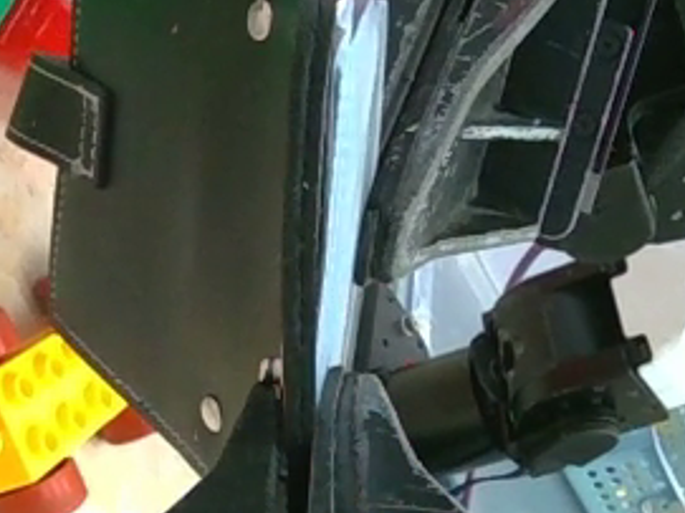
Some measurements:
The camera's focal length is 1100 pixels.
The spot at <612, 478> is how far from the camera? Use inches. Roughly is fine.
around 35 inches
The spot at <633, 350> is how far from the camera? Use inches. Roughly is fine.
around 20 inches
The spot at <299, 41> is how far from the camera? Use inches. Roughly is fine.
around 5 inches
The spot at <418, 117> is how far from the camera? Use inches. Roughly is fine.
around 8 inches
The spot at <640, 481> is how far from the camera? Use inches. Roughly is fine.
around 35 inches
The spot at <233, 130> is how far from the camera? Use inches. Roughly is fine.
around 6 inches
